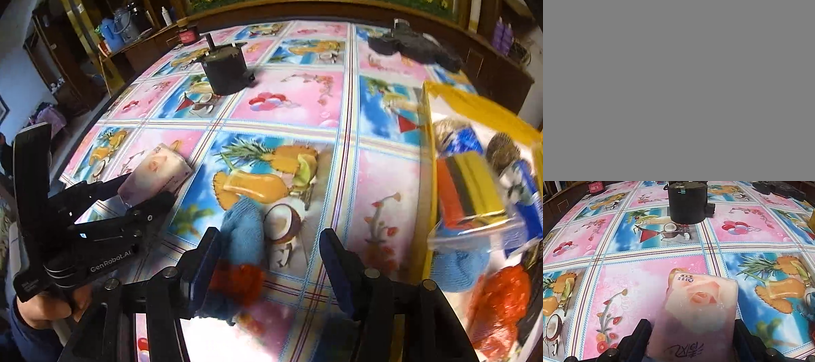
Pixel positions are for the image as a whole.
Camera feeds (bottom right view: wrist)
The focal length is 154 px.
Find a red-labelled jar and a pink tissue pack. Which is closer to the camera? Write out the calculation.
Red-labelled jar: at (596, 185), depth ≈ 34.6 cm
Pink tissue pack: at (700, 310), depth ≈ 10.7 cm
Depths: 10.7 < 34.6
Answer: pink tissue pack
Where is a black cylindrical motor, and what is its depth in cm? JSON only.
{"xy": [687, 200], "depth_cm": 19.0}
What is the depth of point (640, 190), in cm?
34.1
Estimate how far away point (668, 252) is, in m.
0.182
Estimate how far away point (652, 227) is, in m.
0.218
